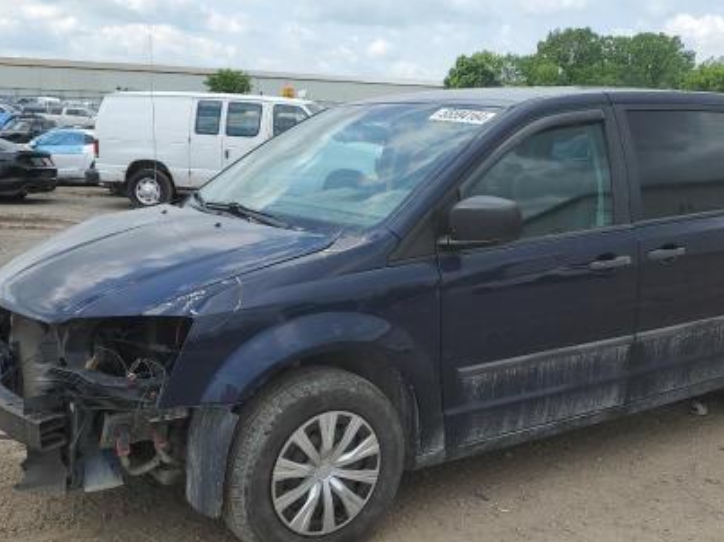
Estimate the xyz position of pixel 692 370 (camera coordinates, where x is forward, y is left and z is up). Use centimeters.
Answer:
(496, -174, -52)

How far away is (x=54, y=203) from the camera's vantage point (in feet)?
61.3

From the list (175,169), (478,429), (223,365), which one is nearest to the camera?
(223,365)

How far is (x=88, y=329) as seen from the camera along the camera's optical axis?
3608 millimetres

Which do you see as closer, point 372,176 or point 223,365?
point 223,365

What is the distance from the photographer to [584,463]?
490 cm

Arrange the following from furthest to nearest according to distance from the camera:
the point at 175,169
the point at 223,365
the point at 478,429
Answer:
the point at 175,169
the point at 478,429
the point at 223,365

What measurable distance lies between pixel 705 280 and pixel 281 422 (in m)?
2.52

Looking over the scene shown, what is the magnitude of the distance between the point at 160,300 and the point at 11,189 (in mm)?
15239

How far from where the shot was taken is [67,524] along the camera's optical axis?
413 cm

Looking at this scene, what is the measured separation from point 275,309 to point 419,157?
109 cm

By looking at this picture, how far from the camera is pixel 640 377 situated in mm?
4697

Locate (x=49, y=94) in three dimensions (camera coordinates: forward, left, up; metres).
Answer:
(82.15, 25.94, 14.67)

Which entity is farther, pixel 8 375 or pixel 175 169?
pixel 175 169

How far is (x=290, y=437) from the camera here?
3.61 metres

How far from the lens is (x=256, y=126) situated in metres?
17.0

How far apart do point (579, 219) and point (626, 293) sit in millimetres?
440

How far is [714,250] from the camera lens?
4908 mm

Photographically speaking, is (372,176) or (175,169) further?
(175,169)

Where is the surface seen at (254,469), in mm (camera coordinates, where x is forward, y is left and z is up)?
(3552, 398, -736)

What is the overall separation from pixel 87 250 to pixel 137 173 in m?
13.7

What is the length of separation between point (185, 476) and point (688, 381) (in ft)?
8.95

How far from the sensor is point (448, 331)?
401 centimetres
